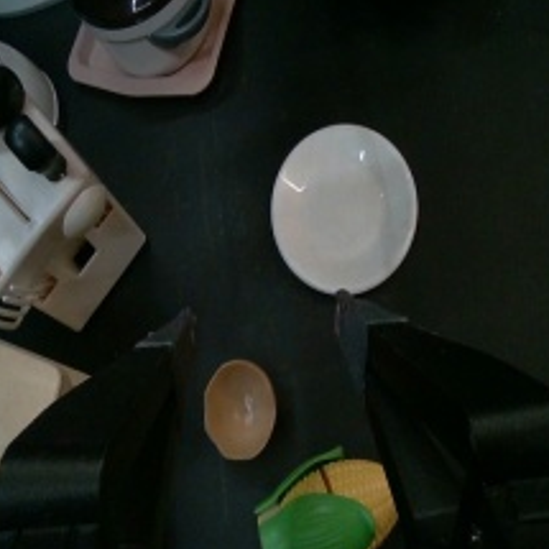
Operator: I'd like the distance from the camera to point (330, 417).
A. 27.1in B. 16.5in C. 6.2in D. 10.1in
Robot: D.
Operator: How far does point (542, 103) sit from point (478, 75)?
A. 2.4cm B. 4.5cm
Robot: B.
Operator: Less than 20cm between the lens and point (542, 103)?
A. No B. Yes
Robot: A.
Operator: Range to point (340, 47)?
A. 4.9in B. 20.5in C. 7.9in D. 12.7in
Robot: D.
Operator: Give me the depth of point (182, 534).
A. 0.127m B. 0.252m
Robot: B.
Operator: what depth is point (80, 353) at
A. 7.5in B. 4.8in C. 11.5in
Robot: C.
